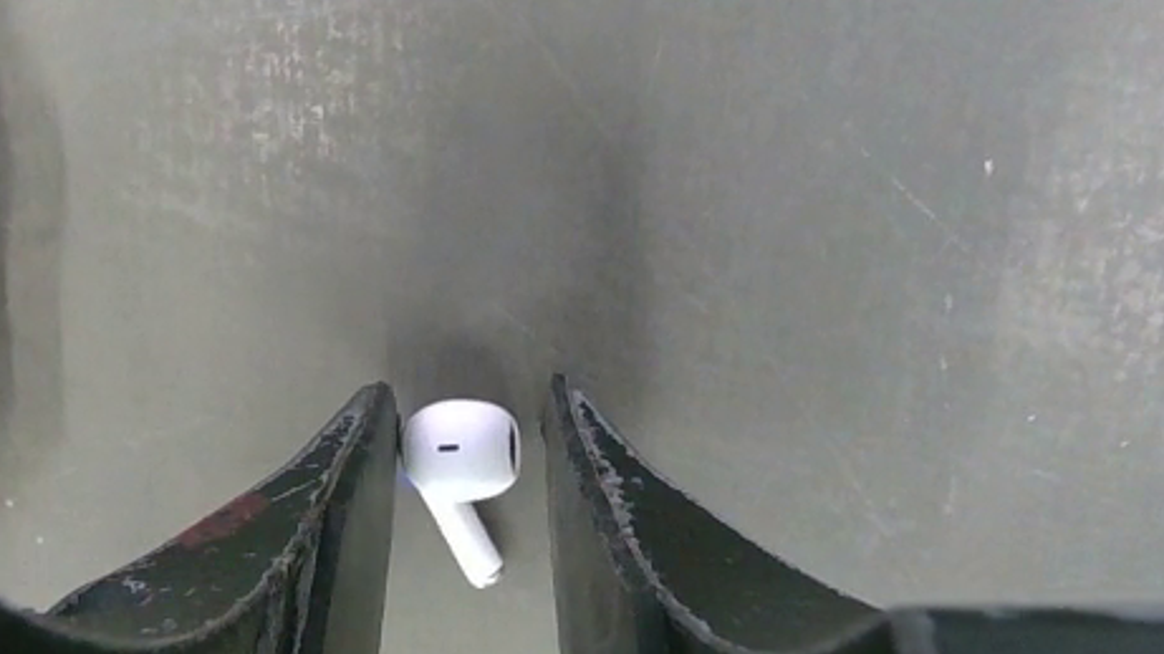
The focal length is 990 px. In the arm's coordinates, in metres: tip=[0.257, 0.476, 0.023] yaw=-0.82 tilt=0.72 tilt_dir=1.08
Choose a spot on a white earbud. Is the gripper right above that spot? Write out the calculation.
White earbud: at (460, 443)
Going straight down, the gripper lands at: (472, 407)
Offset right in the image ≈ -0.001 m
Offset up in the image ≈ -0.005 m
Image right, in the arm's axes = (cos(yaw), sin(yaw)) = (cos(-0.82), sin(-0.82)) = (0.682, -0.731)
Image up, in the arm's axes = (-sin(yaw), cos(yaw)) = (0.731, 0.682)
Move = offset right · image right + offset up · image up = -0.001 · (0.682, -0.731) + (-0.005) · (0.731, 0.682) = (-0.004, -0.003) m
Target = tip + move = (0.257, 0.476) + (-0.004, -0.003) = (0.253, 0.473) m
Length of the move = √((-0.004)² + (-0.003)²) = 0.005 m
Lined up (within 0.02 m)? 0.005 < 0.02, so yes
